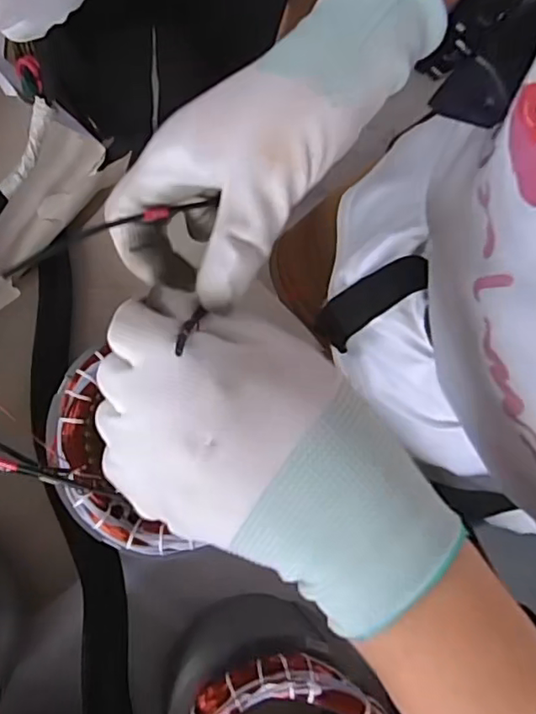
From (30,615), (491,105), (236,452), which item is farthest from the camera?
(30,615)

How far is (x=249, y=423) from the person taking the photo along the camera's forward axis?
0.197 m

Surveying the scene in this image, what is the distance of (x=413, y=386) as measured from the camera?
43.0cm

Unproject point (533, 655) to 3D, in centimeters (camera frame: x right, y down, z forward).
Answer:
(8.4, 10.1, 23.1)

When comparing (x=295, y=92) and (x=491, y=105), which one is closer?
(x=295, y=92)

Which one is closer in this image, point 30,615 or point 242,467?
point 242,467

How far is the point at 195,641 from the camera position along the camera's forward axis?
0.465m

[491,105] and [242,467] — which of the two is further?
[491,105]

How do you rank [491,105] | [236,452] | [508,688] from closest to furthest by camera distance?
[236,452] → [508,688] → [491,105]

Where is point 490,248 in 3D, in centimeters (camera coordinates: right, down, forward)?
(9.1, -5.1, 28.2)

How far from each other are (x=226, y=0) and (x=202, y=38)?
4.7 centimetres

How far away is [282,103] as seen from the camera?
21.7cm

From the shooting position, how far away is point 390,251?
0.409 m

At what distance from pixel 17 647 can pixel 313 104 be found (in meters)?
0.445

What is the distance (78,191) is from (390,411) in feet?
1.031

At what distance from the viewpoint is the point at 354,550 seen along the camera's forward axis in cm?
21.3

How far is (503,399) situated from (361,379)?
0.204 metres

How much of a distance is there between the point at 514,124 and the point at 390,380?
8.75 inches

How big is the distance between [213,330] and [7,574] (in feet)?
1.174

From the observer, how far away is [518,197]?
0.830 ft

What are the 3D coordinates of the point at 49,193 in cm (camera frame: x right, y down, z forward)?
(-20.0, -14.9, 45.9)

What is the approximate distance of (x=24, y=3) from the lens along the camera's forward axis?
0.333m

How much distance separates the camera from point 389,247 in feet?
1.339
